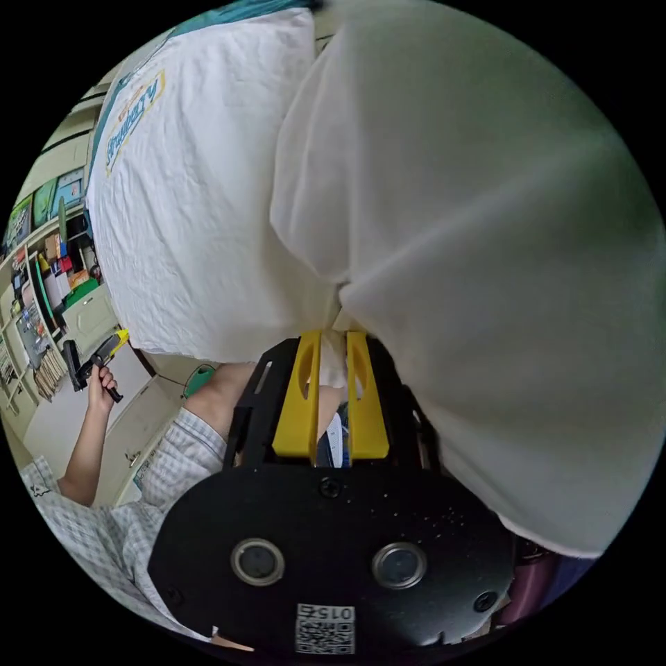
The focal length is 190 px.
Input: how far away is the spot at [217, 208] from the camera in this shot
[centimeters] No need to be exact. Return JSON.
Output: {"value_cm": 12}
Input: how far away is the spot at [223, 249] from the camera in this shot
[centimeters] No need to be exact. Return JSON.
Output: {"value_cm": 14}
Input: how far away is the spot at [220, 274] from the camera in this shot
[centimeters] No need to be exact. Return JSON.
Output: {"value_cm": 16}
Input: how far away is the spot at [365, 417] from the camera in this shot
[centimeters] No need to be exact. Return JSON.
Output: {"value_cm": 7}
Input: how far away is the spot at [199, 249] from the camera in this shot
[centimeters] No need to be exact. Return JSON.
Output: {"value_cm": 15}
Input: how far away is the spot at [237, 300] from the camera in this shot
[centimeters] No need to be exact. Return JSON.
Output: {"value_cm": 17}
